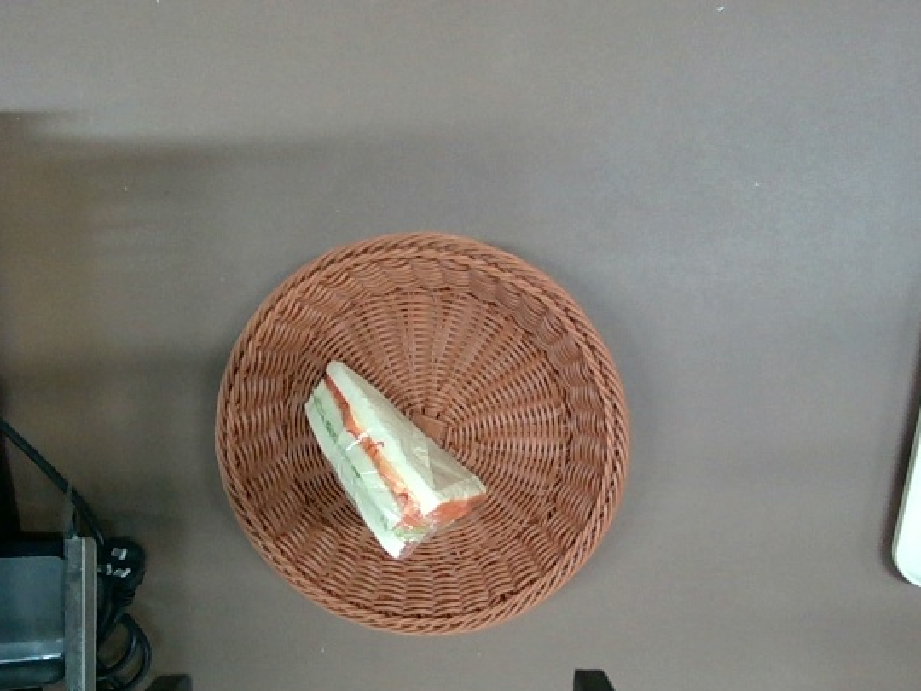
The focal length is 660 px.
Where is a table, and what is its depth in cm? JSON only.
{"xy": [695, 137], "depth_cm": 47.2}
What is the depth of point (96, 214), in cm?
49.2
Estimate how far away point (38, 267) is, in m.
0.502
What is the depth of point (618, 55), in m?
0.462
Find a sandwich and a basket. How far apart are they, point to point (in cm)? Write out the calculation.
Sandwich: at (393, 459), depth ≈ 42.2 cm
Basket: at (507, 290), depth ≈ 45.9 cm
Offset across the image ≈ 13.7 cm
Depth offset = 45.9 - 42.2 = 3.7 cm
Distance = sqrt(offset across the image^2 + depth offset^2) = sqrt(13.7^2 + 3.7^2) = 14.2 cm
